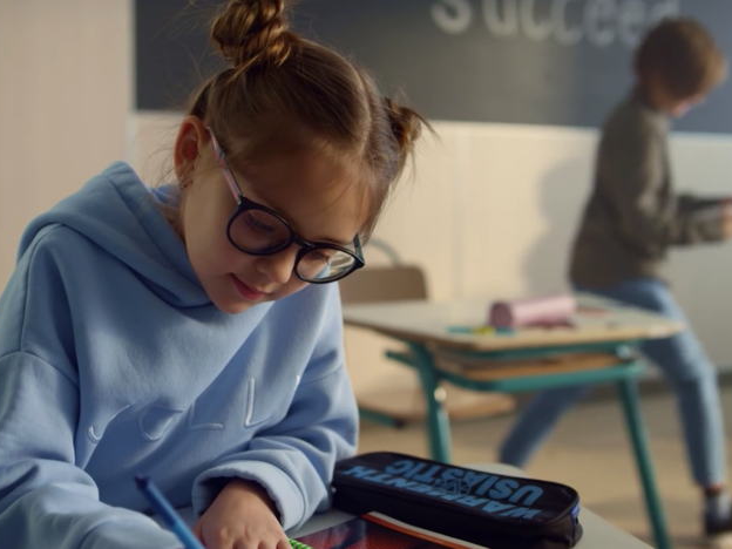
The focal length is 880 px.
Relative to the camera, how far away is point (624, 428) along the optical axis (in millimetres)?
3585

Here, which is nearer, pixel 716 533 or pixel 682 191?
pixel 716 533

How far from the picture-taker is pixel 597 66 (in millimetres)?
3883

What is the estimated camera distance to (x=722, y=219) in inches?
102

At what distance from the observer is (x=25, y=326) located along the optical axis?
2.25ft

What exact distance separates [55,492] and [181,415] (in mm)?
191

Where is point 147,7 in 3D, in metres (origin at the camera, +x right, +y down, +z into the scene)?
(-0.67, -0.82, 2.69)

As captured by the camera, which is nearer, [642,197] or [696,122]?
[642,197]

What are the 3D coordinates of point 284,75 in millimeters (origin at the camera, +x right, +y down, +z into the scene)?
(-68, -166, 731)

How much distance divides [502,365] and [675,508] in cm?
111

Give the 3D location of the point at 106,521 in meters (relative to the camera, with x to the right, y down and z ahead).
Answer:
(-0.17, 0.17, 0.59)

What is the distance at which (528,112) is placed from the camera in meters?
3.69

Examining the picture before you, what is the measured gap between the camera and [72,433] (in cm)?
70

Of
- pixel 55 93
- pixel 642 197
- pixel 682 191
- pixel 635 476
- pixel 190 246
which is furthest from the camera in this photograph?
pixel 682 191

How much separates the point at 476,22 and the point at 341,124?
9.81 feet

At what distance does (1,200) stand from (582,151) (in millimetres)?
2553

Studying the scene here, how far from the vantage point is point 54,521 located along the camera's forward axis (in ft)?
1.97

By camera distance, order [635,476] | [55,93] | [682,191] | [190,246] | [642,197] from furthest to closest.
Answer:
[682,191], [635,476], [642,197], [55,93], [190,246]

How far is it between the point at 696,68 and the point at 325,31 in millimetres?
1257

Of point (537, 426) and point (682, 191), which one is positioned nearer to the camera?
point (537, 426)

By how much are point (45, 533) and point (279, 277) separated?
263mm

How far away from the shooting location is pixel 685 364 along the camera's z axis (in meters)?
2.45

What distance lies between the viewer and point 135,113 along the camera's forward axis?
2.76 m
